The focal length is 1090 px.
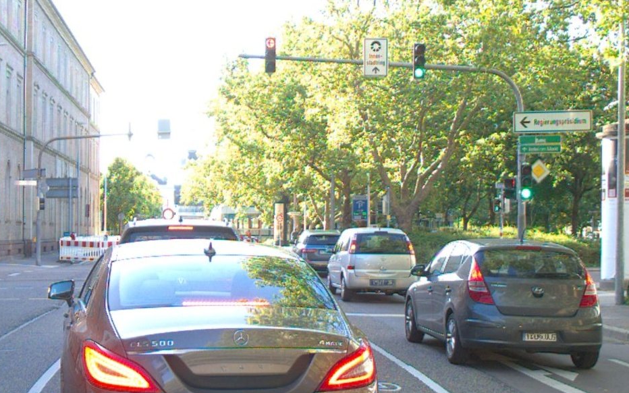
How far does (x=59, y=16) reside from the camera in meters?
63.4

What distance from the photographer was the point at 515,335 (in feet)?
41.2

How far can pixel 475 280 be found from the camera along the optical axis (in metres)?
12.9

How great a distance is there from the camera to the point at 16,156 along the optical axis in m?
52.7

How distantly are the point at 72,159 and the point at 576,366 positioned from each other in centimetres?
6464

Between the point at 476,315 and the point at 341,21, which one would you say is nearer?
the point at 476,315

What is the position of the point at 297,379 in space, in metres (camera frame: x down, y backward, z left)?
(0.91, -5.71, 0.09)

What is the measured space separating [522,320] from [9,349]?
6.45 metres

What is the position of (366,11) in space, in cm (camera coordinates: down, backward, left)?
(-914, -5714, -266)

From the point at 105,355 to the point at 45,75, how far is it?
57.8m

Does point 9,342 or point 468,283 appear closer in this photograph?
point 468,283

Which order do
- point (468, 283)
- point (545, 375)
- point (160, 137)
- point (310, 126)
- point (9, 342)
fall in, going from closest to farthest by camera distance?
point (545, 375) → point (468, 283) → point (9, 342) → point (160, 137) → point (310, 126)

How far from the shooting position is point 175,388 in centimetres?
556

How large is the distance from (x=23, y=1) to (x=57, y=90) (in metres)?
11.6

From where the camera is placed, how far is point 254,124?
2795 inches

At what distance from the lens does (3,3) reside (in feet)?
161

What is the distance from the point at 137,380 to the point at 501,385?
6.48 metres

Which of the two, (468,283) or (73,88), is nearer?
(468,283)

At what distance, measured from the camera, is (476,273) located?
1291 cm

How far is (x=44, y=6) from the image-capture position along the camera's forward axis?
195 feet

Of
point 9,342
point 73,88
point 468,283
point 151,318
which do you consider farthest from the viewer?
point 73,88

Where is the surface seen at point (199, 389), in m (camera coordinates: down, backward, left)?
(0.95, -5.58, 0.59)

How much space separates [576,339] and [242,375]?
7.76m
